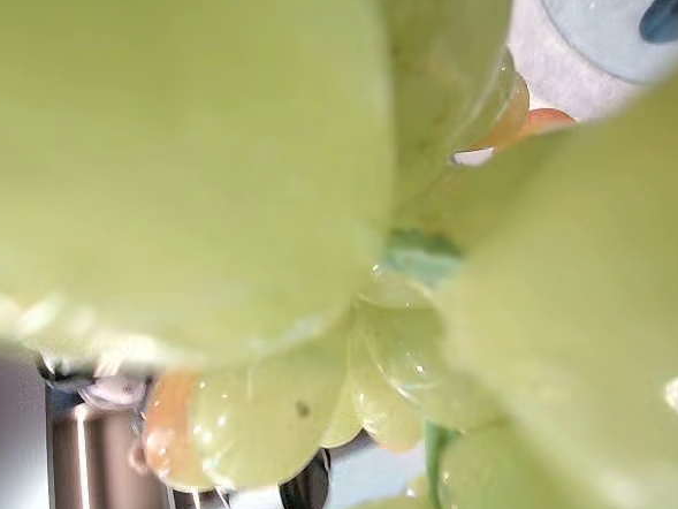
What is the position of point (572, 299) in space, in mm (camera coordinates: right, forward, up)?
(39, 61, -8)

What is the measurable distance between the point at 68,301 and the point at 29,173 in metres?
0.02

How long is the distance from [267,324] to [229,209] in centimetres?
2.2

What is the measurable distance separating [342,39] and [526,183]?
42mm

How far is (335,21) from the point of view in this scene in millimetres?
62

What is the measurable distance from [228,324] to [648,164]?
0.08 metres

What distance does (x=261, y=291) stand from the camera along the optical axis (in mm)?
67

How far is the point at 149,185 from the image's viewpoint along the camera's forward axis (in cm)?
5.3

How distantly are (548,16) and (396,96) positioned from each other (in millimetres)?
847

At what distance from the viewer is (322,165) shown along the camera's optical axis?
0.220 ft

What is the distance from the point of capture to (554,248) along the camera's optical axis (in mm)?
64

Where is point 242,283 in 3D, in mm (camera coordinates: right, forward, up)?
(-17, 65, -5)

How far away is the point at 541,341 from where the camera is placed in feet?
0.20

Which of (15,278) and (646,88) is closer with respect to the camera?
(15,278)

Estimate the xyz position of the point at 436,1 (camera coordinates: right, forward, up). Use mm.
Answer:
(17, 65, 43)

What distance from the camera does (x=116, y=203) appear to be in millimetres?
52

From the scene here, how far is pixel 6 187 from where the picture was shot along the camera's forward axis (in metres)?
0.05

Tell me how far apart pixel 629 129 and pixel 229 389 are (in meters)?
0.08

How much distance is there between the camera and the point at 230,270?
6.3 centimetres
